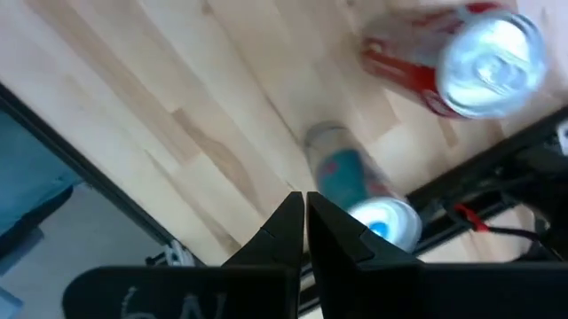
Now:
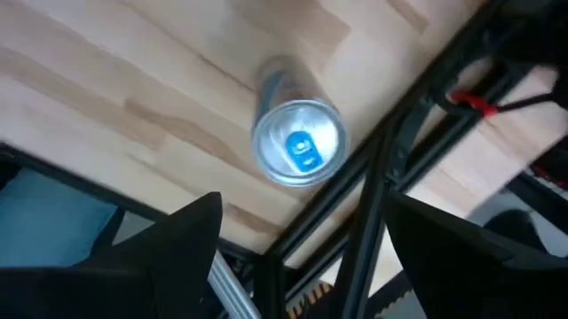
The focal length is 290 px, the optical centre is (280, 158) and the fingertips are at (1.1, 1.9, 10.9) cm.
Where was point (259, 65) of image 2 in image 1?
[314, 123]
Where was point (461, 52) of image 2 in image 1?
[476, 175]
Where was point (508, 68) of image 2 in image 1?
[503, 199]
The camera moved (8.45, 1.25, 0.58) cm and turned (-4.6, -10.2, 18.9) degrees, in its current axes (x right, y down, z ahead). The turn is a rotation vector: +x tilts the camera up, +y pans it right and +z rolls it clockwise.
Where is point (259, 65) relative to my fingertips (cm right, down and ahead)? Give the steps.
Same point in image 1: (314, 123)
Lens distortion: small
Without the rotation = (314, 123) rotated by (4.6, 10.2, -18.9) degrees = (350, 79)
Shift in x = 350 - 259 = 91 px
Pixels from centre = 350 - 280 = 70 px
Depth = (focal length · move right - pixels from centre · move ahead) / shift = (290 · 8.45 - 70 · 0.58) / 91 = (2450.5 - 40.6) / 91 = 2409.9 / 91 = 26.5 cm
Right of the camera = (x - centre x) · depth / focal length = (259 - 280) · 26.5 / 290 = -1.9 cm
Down from the camera = (y - centre y) · depth / focal length = (65 - 158) · 26.5 / 290 = -8.5 cm
From the fingertips = (right, down, depth) - fingertips = (-1.9, -8.5, 26.5) - (1.1, 1.9, 10.9) = (-3.0, -10.4, 15.6) cm
If I closed now, would that point be between the fingertips? no
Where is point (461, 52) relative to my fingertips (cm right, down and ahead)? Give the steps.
Same point in image 1: (476, 175)
Lens distortion: small
Without the rotation = (476, 175) rotated by (4.6, 10.2, -18.9) degrees = (553, 68)
Shift in x = 553 - 461 = 92 px
Pixels from centre = 553 - 280 = 273 px
Depth = (focal length · move right - pixels from centre · move ahead) / shift = (290 · 8.45 - 273 · 0.58) / 92 = (2450.5 - 158.34) / 92 = 2292.16 / 92 = 24.9 cm
Right of the camera ≈ 15.7 cm
Down from the camera ≈ -9.2 cm
From the fingertips = (right, down, depth) - fingertips = (15.7, -9.2, 24.9) - (1.1, 1.9, 10.9) = (14.6, -11.1, 14.0) cm
If I closed now, would that point be between the fingertips? no
